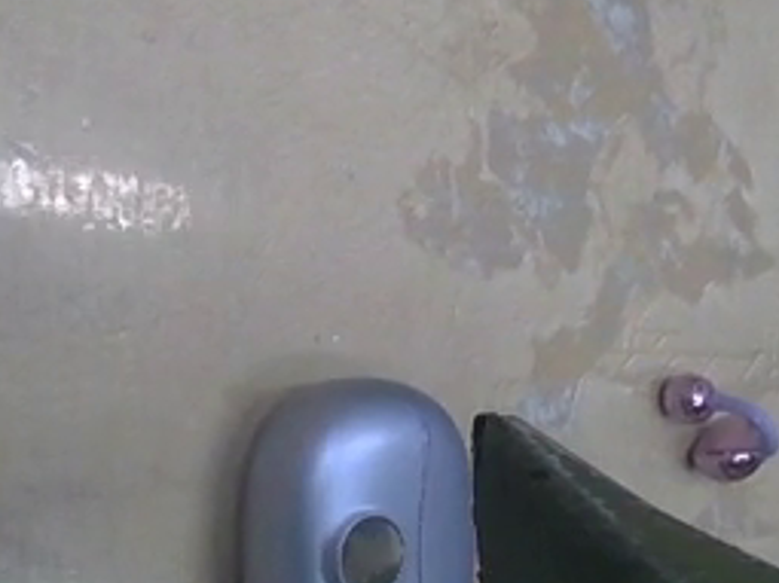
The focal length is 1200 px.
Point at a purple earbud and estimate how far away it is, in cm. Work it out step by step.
Position in the image: (737, 438)
Edges: (659, 401), (765, 457)
Size in the image = √((765 - 659)² + (457 - 401)²) = 120 px
True size ≈ 2.8 cm
Depth = focal length · true size / size in the image = 1200 · 2.8 / 120 = 28.0 cm
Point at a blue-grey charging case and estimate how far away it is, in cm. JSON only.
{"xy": [358, 523], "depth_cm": 21.6}
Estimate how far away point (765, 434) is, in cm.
28.7
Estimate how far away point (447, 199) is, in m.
0.268
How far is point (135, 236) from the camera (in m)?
0.226
